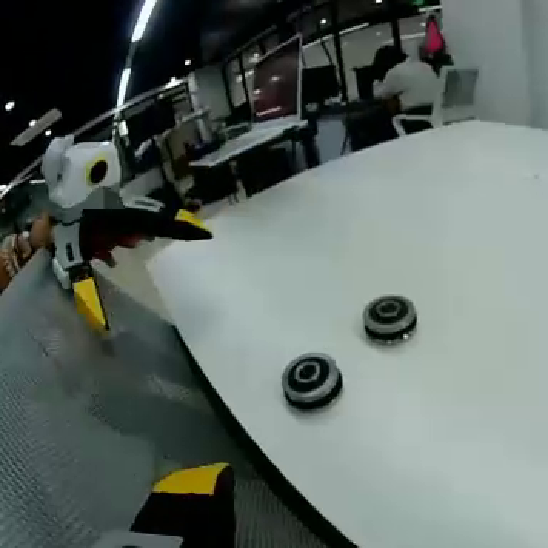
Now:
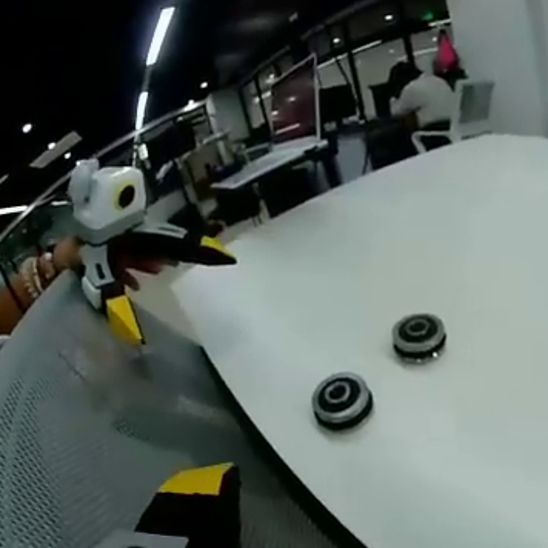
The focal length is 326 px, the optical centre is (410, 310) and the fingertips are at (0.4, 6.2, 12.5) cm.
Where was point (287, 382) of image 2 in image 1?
[258, 361]
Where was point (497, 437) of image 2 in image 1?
[469, 421]
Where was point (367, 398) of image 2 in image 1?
[336, 378]
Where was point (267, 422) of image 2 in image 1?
[237, 402]
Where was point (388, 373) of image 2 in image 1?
[359, 354]
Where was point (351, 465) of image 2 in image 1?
[321, 447]
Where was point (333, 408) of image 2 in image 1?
[302, 388]
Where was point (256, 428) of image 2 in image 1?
[227, 409]
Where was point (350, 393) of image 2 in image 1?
[319, 373]
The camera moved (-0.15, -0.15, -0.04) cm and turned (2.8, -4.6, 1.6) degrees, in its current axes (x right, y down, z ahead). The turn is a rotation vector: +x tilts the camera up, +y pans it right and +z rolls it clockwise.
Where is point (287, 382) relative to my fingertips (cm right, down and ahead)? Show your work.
Match in image 1: (258, 361)
Lens distortion: too large to triangulate
Depth: about 26.1 cm
Right of the camera: about -10.6 cm
Down from the camera: about 6.2 cm
From the fingertips = (right, down, depth) - fingertips = (-10.6, 6.2, 26.1) - (0.4, 6.2, 12.5) = (-11.0, 0.0, 13.6) cm
Between the fingers? no
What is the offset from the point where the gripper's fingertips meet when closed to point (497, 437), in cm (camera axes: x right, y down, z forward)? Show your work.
Match in image 1: (469, 421)
Lens distortion: too large to triangulate
Depth: about 19.3 cm
Right of the camera: about 5.6 cm
Down from the camera: about 8.2 cm
From the fingertips = (right, down, depth) - fingertips = (5.6, 8.2, 19.3) - (0.4, 6.2, 12.5) = (5.2, 2.0, 6.8) cm
Between the fingers? no
